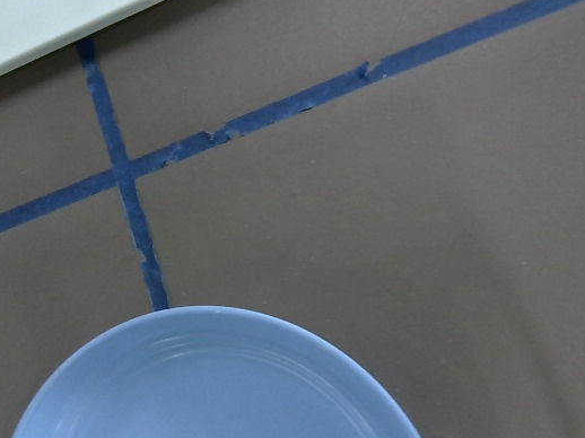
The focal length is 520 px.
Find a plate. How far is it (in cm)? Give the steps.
Pixel: (195, 413)
Opposite edges: (22, 418), (407, 418)
Apparent span = 407 - 22 = 385 px
Actual span ~ 17.1 cm
Distance = focal length * actual span / apparent span = 520 * 17.1 / 385 = 23.1 cm
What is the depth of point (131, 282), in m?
0.26
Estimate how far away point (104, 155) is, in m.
0.27
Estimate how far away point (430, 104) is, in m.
0.24
